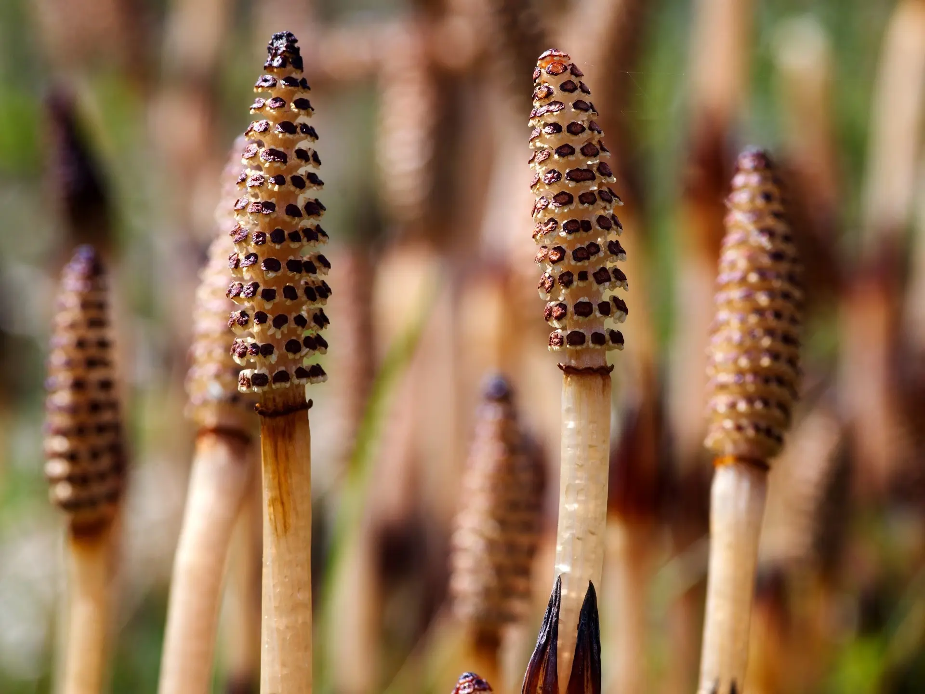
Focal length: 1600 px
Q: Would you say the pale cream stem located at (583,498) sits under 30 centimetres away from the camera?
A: yes
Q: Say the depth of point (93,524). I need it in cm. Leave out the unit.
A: 17.7
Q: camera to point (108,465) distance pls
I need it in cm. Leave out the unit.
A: 17.8
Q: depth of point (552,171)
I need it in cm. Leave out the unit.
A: 14.3
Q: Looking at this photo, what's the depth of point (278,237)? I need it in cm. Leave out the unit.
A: 14.2
